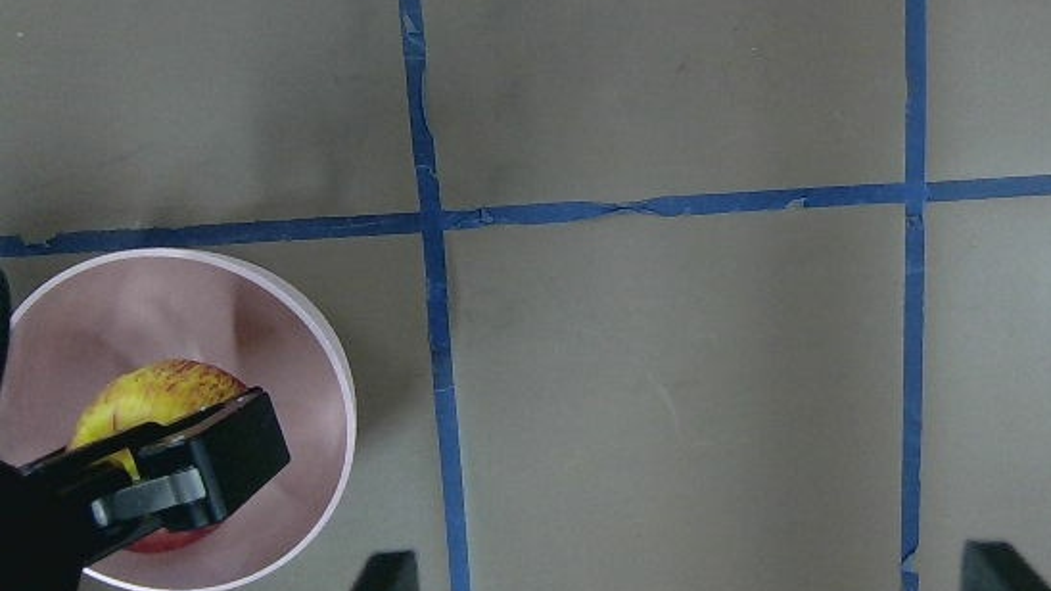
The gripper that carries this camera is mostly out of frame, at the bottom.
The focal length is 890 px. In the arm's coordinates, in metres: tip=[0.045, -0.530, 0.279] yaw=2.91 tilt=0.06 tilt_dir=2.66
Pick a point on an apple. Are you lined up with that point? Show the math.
Apple: pixel (163, 390)
Going straight down, the gripper lands at: (611, 304)
Offset right in the image: about -0.181 m
Offset up in the image: about -0.017 m
Image right, in the arm's axes = (cos(yaw), sin(yaw)) = (cos(2.91), sin(2.91)) = (-0.973, 0.230)
Image up, in the arm's axes = (-sin(yaw), cos(yaw)) = (-0.230, -0.973)
Move = offset right * image right + offset up * image up = -0.181 * (-0.973, 0.230) + (-0.017) * (-0.230, -0.973) = (0.180, -0.025) m
Goal = tip + move = (0.045, -0.530) + (0.180, -0.025) = (0.225, -0.555) m
Distance to move = sqrt(0.180^2 + (-0.025)^2) = 0.182 m
Lined up (within 0.02 m)? 0.182 >= 0.02, so no
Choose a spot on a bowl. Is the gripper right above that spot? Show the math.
Bowl: pixel (125, 311)
Going straight down, the gripper lands at: (611, 304)
Offset right in the image: about -0.227 m
Offset up in the image: about 0.003 m
Image right, in the arm's axes = (cos(yaw), sin(yaw)) = (cos(2.91), sin(2.91)) = (-0.973, 0.230)
Image up, in the arm's axes = (-sin(yaw), cos(yaw)) = (-0.230, -0.973)
Move = offset right * image right + offset up * image up = -0.227 * (-0.973, 0.230) + 0.003 * (-0.230, -0.973) = (0.220, -0.055) m
Goal = tip + move = (0.045, -0.530) + (0.220, -0.055) = (0.265, -0.585) m
Distance to move = sqrt(0.220^2 + (-0.055)^2) = 0.227 m
Lined up (within 0.02 m)? 0.227 >= 0.02, so no
